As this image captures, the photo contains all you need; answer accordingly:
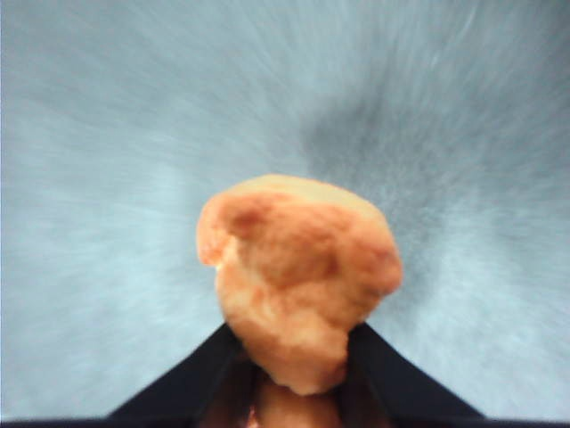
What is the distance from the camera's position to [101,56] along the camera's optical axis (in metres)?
0.171

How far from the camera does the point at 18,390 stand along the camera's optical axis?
22.3cm

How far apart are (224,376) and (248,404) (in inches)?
1.09

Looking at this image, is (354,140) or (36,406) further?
(36,406)

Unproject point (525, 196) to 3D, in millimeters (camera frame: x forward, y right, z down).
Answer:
(153, 88, -6)

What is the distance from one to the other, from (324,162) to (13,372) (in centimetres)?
20.7

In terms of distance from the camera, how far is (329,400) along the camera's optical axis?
0.311ft

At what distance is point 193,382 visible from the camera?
7.6 cm

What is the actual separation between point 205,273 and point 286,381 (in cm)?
10.8

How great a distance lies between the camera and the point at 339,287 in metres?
0.085

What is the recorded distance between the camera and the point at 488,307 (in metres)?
0.164

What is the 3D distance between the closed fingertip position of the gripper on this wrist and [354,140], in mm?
73

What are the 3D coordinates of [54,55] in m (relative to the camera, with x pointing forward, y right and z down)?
(0.175, -0.103, -0.068)

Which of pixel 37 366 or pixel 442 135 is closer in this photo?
pixel 442 135

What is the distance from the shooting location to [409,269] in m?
0.167

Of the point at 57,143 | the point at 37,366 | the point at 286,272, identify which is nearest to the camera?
the point at 286,272

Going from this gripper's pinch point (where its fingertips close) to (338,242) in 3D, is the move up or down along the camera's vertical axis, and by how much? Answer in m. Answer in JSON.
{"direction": "up", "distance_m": 0.024}

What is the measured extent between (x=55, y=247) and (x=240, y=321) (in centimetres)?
15.4

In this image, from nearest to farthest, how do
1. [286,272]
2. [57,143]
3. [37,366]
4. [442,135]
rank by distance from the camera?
[286,272] → [442,135] → [57,143] → [37,366]

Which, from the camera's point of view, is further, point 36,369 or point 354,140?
point 36,369

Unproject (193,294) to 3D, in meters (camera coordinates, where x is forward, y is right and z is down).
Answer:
(0.189, -0.046, 0.039)

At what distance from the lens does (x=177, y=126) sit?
0.565 ft

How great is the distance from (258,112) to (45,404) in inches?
7.83

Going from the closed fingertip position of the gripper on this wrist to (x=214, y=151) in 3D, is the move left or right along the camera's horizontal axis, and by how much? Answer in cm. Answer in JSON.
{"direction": "left", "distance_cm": 3.4}

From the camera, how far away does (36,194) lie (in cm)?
19.3

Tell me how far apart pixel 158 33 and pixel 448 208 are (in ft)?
0.447

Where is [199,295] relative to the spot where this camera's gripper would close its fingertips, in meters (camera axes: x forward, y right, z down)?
(0.066, -0.045, 0.009)
